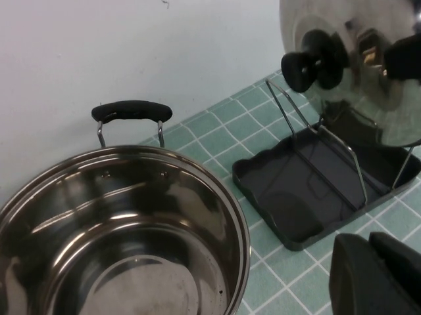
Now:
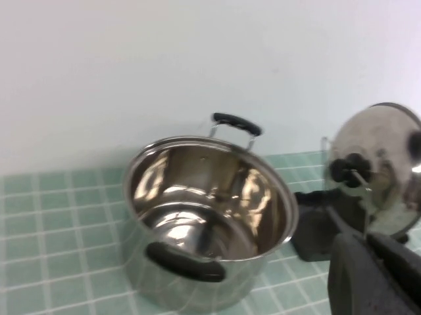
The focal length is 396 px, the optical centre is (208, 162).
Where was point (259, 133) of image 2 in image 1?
[169, 114]
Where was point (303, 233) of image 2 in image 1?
[281, 207]
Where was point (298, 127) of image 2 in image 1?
[238, 58]
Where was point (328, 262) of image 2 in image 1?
[322, 238]
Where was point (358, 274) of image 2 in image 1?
on the gripper
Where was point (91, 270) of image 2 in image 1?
out of view
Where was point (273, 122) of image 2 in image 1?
[202, 66]
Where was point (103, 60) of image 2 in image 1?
out of view
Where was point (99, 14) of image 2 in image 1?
out of view
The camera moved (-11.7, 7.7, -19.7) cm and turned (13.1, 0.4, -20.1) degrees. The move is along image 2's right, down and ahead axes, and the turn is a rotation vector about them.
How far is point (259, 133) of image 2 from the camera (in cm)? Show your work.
Match in image 1: (169, 114)
Lens distortion: small
Corrected for the turn = (169, 114) rotated by (-13.1, -0.4, 20.1) degrees = (170, 192)
Disparity in x = 170 − 259 = -89 px
Pixels from centre = 170 − 208 = -38 px
Depth = (focal length × move right − pixels from centre × move ahead) / disparity = (396 × (-11.7) − (-38) × (-19.7)) / (-89) = (-4633.2 − 748.6) / (-89) = -5381.8 / (-89) = 60.5 cm
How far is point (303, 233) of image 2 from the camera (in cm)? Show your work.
Match in image 1: (281, 207)
Lens distortion: small
Corrected for the turn = (281, 207) rotated by (-13.1, -0.4, 20.1) degrees = (245, 325)
Disparity in y = 325 − 233 = 92 px
Pixels from centre = 325 − 162 = 163 px
Depth = (focal length × move down − pixels from centre × move ahead) / disparity = (396 × 7.7 − 163 × (-19.7)) / 92 = (3049.2 − (-3211.1)) / 92 = 6260.3 / 92 = 68.0 cm
